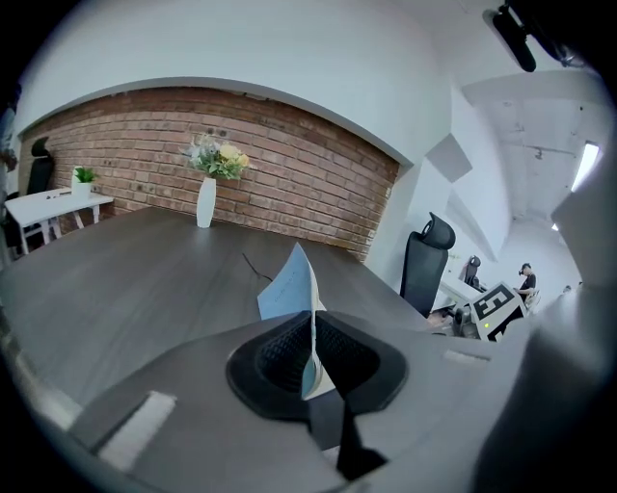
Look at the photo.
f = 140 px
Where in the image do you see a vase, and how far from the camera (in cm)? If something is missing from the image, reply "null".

(206, 201), 51 cm

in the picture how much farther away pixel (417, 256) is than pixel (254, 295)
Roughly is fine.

37 cm

